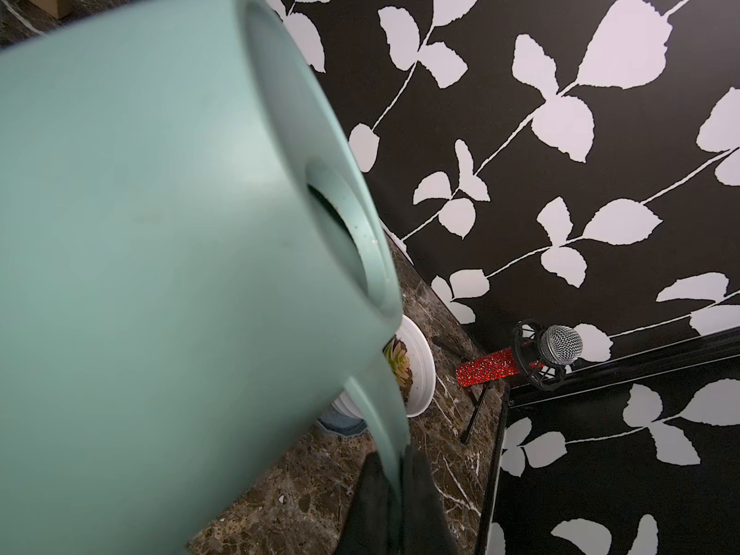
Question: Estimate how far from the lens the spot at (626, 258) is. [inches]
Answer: 20.5

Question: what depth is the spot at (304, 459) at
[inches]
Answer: 15.5

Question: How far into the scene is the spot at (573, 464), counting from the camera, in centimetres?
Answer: 55.4

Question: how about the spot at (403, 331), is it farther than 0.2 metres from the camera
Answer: Yes

